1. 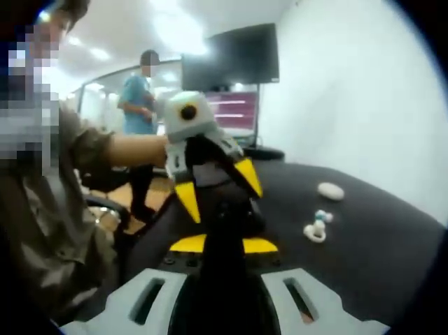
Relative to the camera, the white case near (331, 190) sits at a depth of 23.8 cm.
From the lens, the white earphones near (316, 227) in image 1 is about 13.6 cm away.
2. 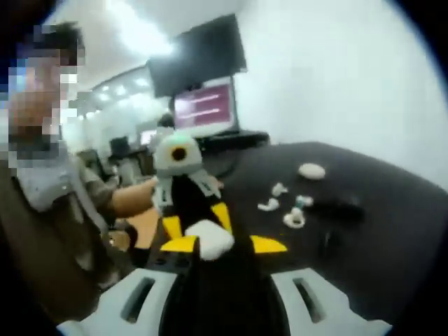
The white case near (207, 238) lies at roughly 14.5 cm from the camera.
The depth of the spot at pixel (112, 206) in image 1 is 38.7 cm.
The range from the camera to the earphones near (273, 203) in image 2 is 21.2 cm.
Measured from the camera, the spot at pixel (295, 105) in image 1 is 109.1 cm away.
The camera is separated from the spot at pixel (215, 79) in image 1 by 72.5 cm.
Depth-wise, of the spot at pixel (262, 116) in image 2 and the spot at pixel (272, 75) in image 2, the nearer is the spot at pixel (272, 75) in image 2.
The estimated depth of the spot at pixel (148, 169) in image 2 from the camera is 222.3 cm.
